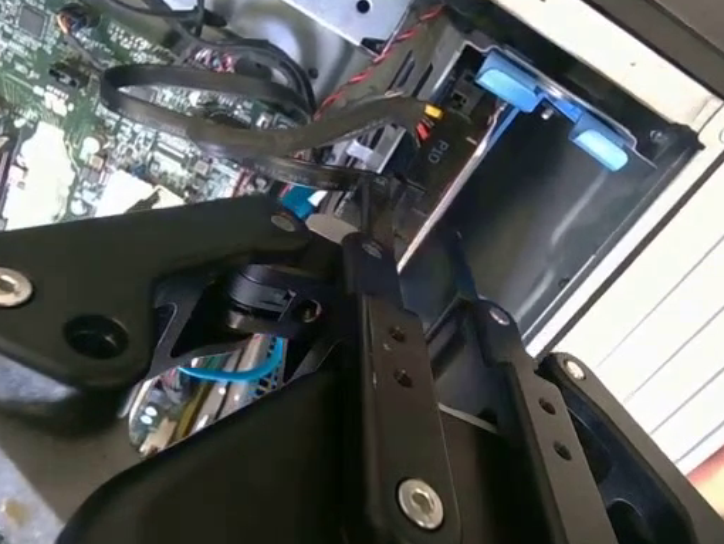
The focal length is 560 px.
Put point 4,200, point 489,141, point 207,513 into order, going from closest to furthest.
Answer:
point 207,513
point 489,141
point 4,200

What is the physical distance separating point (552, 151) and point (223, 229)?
17.3 centimetres

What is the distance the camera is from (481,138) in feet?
0.549

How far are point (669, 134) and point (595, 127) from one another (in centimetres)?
2.0

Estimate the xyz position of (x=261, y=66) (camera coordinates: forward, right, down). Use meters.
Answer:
(0.289, -0.052, -0.107)

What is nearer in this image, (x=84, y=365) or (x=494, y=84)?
(x=84, y=365)

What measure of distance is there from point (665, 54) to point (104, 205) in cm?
29.3

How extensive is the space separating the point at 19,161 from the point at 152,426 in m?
0.196

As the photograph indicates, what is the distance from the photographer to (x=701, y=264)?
0.335 m

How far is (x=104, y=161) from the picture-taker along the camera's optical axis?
312 millimetres

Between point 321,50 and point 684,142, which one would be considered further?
point 321,50

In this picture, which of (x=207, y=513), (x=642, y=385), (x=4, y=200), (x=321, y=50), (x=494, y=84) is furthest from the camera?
(x=642, y=385)

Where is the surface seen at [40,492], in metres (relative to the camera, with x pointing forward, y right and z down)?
(0.063, -0.035, 0.024)

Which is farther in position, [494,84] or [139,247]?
[494,84]

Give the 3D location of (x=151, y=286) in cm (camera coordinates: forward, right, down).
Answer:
(8.1, -3.0, 0.2)

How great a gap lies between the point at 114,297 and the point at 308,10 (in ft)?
0.515

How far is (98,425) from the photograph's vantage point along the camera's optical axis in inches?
2.79

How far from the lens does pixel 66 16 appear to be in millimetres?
266

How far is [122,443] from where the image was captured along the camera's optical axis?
71 millimetres

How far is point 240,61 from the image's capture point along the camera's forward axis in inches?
11.24

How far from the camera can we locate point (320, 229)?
128 millimetres

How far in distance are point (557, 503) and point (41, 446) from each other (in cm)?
6.5

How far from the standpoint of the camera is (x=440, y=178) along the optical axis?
0.560ft
